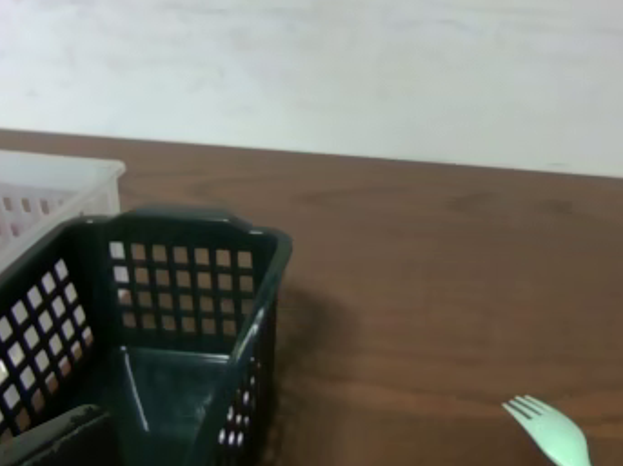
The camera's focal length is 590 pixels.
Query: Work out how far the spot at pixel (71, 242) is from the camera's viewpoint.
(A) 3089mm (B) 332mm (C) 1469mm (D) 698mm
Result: B
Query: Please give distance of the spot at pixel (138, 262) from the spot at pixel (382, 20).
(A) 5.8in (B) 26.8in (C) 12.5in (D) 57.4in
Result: C
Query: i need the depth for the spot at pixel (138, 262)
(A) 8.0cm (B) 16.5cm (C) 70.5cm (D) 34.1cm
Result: D
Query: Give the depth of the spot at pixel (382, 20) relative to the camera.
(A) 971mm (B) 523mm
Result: B
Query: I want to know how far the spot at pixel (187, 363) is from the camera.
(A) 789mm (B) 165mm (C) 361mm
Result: C
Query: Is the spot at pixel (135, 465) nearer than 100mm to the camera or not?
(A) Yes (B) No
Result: B
